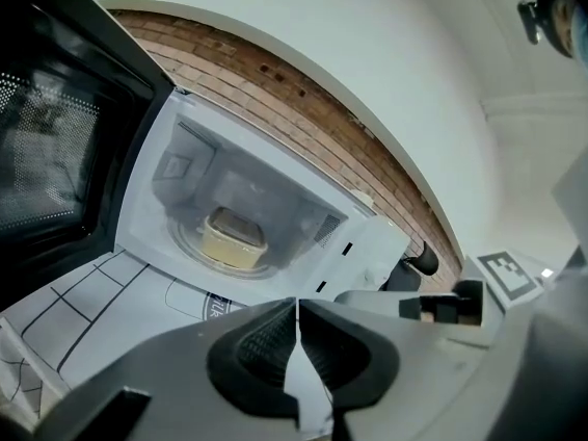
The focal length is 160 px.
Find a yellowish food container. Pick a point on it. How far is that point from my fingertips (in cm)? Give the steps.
Where the fingertips would meet: at (302, 294), depth ≈ 11.0 cm
Yellowish food container: at (233, 239), depth ≈ 23.2 cm
Forward = object depth - fingertip depth = 23.2 - 11.0 = 12.2 cm
Right of the fingertips ≈ -9.8 cm
Down from the fingertips ≈ -2.7 cm
Distance = sqrt(forward^2 + right^2 + down^2) = sqrt(12.2^2 + (-9.8)^2 + (-2.7)^2) = 15.9 cm
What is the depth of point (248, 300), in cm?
23.2
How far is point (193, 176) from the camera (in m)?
0.359
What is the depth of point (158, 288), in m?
0.174
